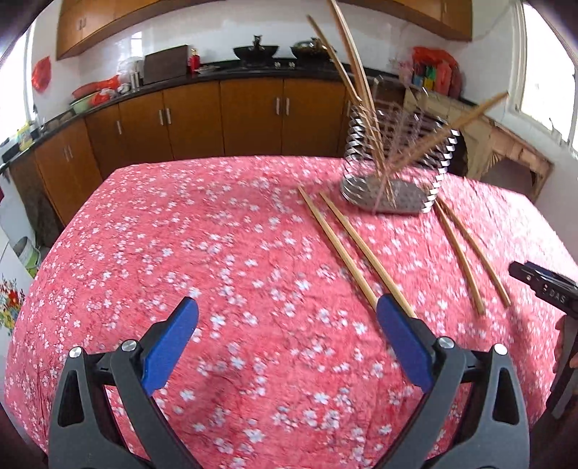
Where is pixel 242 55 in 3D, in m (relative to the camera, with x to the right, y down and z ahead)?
(-0.295, -1.144, 1.060)

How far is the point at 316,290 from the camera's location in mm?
183

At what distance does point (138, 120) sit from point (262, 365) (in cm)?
158.3

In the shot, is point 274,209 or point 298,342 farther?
point 274,209

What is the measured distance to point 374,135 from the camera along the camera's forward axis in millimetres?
223

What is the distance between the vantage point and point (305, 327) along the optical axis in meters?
0.159

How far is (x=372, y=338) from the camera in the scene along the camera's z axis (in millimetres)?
151

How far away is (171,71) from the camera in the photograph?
122.5 centimetres

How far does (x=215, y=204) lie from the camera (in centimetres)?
26.7

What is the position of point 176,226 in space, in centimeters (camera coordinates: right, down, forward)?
(-12.9, -1.0, 23.5)

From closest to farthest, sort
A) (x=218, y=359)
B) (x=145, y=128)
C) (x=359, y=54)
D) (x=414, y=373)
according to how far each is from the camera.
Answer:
(x=414, y=373) → (x=218, y=359) → (x=145, y=128) → (x=359, y=54)

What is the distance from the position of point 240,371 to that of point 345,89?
1.393m

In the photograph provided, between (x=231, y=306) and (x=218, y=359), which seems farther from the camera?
(x=231, y=306)

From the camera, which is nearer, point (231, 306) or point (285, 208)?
point (231, 306)

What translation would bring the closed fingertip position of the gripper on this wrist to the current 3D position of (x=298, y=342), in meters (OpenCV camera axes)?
(0.008, 0.044, 0.019)

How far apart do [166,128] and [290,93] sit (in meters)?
0.801

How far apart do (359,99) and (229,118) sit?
119.7 centimetres

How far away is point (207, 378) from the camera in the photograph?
0.405 ft

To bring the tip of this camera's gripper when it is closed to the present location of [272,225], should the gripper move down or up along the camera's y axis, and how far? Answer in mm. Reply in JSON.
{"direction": "up", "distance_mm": 44}

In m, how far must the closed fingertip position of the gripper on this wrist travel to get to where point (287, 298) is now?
0.050

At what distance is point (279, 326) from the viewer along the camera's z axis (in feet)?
0.521

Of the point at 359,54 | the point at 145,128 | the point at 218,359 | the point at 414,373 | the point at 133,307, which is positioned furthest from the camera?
the point at 359,54

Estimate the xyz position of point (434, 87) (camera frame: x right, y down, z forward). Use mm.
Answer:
(1171, -1178, 1205)

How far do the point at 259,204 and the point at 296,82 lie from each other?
1.138 m

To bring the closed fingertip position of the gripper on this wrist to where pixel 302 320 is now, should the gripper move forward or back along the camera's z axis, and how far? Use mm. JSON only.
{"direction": "forward", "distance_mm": 33}

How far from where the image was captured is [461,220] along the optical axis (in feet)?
0.894

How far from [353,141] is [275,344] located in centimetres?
23.2
